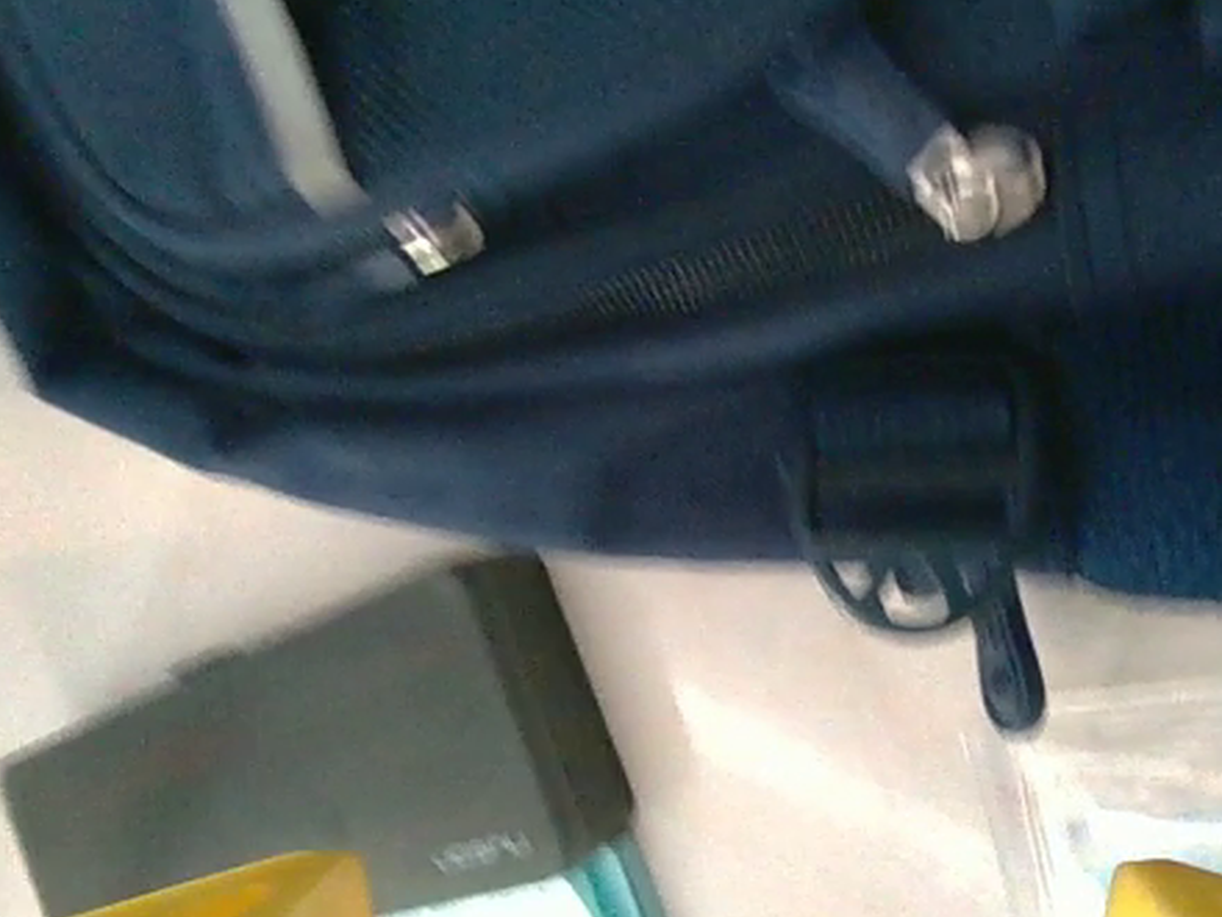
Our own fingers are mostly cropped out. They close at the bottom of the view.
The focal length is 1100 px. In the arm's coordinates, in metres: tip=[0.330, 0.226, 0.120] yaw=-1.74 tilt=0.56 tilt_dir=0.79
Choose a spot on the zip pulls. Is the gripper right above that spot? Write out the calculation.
Zip pulls: pixel (978, 179)
Spot straight below the gripper: (984, 662)
Error right in the picture ≈ -0.001 m
Error up in the picture ≈ 0.070 m
Picture right, in the arm's axes = (cos(yaw), sin(yaw)) = (cos(-1.74), sin(-1.74)) = (-0.168, -0.986)
Picture up, in the arm's axes = (-sin(yaw), cos(yaw)) = (0.986, -0.168)
Move = error right × picture right + error up × picture up = -0.001 × (-0.168, -0.986) + 0.070 × (0.986, -0.168) = (0.069, -0.011) m
Goal = tip + move = (0.330, 0.226) + (0.069, -0.011) = (0.399, 0.215) m
Length of the move = √(0.069² + (-0.011)²) = 0.070 m
Lined up (within 0.02 m)? 0.070 ≥ 0.02, so no
